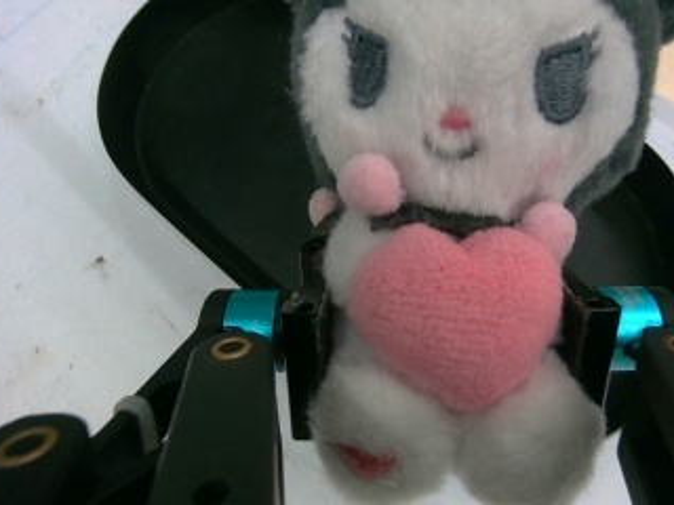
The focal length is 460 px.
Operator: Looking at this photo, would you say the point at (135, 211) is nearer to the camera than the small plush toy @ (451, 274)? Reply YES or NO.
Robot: NO
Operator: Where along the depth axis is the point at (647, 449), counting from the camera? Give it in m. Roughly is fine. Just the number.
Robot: 0.06
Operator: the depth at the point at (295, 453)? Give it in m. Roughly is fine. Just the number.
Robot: 0.20
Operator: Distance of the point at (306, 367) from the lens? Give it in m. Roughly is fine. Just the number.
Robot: 0.08
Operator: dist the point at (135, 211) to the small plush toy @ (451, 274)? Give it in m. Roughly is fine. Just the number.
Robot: 0.22
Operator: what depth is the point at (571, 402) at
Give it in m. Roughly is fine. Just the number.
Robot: 0.07
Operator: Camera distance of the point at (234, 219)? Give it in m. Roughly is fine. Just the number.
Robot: 0.23
